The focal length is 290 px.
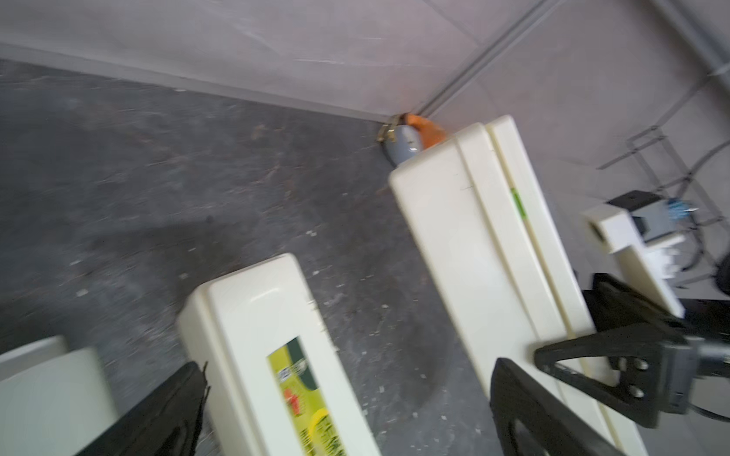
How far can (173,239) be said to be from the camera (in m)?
0.28

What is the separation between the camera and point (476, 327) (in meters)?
0.25

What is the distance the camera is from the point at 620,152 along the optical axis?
596mm

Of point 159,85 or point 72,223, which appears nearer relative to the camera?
point 72,223

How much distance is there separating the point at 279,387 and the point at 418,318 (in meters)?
0.31

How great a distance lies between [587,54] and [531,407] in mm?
754

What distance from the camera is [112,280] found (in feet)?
0.77

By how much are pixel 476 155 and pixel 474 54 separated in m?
0.61

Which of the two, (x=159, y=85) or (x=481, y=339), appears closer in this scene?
(x=481, y=339)

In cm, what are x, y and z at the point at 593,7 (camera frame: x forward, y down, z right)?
(57.9, -40.4, 44.3)

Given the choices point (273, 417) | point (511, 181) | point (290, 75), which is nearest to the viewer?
point (273, 417)

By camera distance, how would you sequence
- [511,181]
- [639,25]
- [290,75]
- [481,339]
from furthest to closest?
[639,25]
[290,75]
[481,339]
[511,181]

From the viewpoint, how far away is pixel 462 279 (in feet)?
0.79

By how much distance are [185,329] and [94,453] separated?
0.660 ft

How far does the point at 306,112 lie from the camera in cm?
50.8

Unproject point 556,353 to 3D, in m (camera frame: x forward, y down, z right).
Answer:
(0.232, 0.088, 0.142)

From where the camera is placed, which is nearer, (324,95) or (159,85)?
(159,85)

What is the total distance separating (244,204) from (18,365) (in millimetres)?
223

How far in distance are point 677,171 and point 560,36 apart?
32.3 cm

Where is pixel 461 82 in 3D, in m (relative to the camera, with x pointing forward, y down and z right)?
(0.736, -0.345, 0.240)

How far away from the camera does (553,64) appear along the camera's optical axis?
2.079ft

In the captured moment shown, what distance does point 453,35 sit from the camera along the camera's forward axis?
59.0 centimetres

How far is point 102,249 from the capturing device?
0.781 feet
